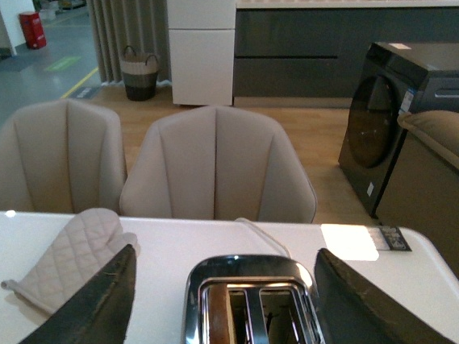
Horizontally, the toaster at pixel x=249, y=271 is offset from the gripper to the right.
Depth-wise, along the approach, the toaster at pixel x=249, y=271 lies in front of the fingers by 8 inches.
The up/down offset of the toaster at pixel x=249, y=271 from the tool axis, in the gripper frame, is 8 inches down.
